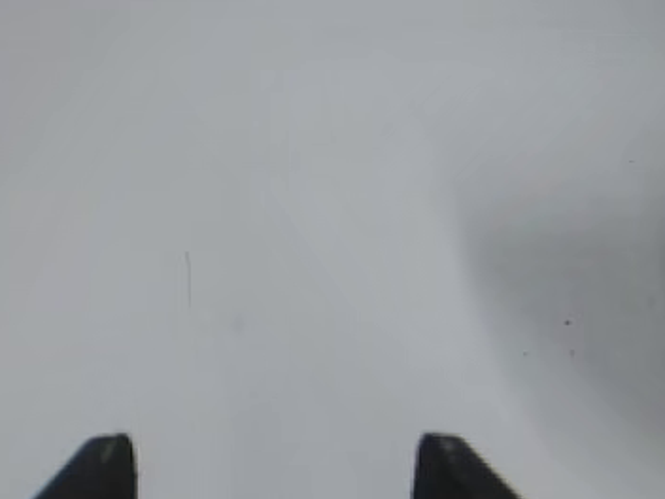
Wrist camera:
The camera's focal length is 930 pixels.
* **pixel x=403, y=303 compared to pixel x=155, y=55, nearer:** Pixel x=403, y=303.
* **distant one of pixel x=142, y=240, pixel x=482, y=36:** Pixel x=482, y=36.
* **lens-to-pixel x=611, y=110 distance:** 602 millimetres.
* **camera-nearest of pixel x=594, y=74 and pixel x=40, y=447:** Pixel x=40, y=447.
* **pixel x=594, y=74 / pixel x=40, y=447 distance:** 426 millimetres.
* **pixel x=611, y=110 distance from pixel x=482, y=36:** 106 millimetres.
